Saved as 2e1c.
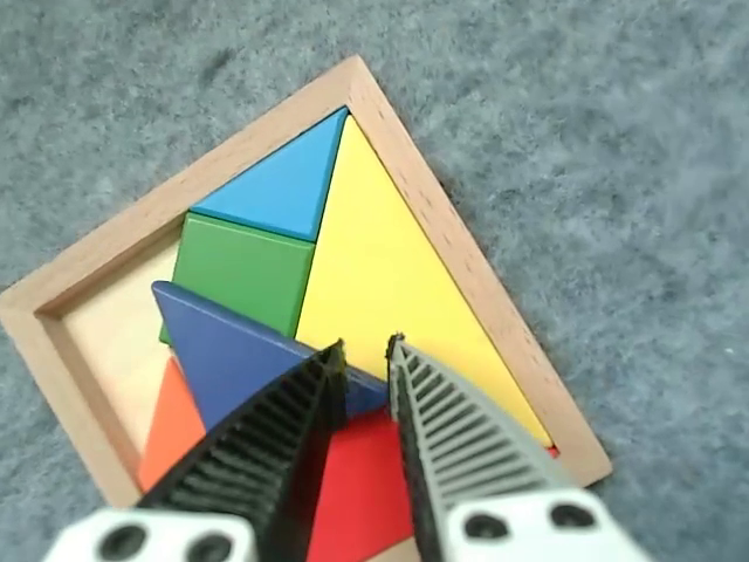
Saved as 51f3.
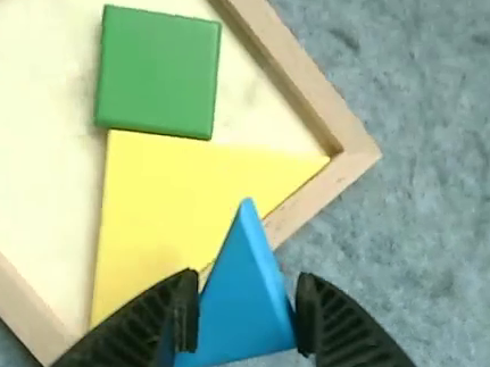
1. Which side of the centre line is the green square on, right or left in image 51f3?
left
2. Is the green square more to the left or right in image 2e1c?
left
